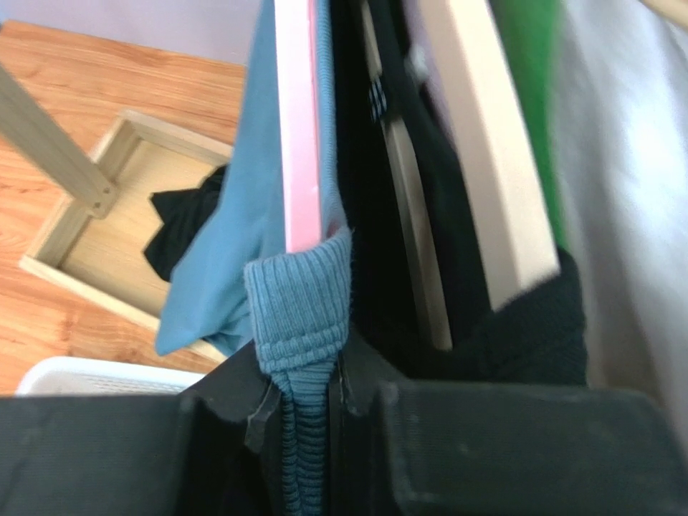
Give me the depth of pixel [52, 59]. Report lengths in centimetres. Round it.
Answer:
In camera coordinates, pixel [52, 59] has a depth of 66 cm.
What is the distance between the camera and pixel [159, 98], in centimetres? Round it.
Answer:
Seen from the camera, pixel [159, 98] lies at a depth of 64 cm.
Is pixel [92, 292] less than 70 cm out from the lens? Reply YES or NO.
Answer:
YES
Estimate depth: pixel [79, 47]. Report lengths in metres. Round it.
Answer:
The camera is separated from pixel [79, 47] by 0.67 m.
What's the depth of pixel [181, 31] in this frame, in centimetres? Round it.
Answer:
In this image, the depth of pixel [181, 31] is roughly 62 cm.
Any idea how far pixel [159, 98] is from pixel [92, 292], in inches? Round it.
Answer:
Between pixel [159, 98] and pixel [92, 292], the distance is 12 in.
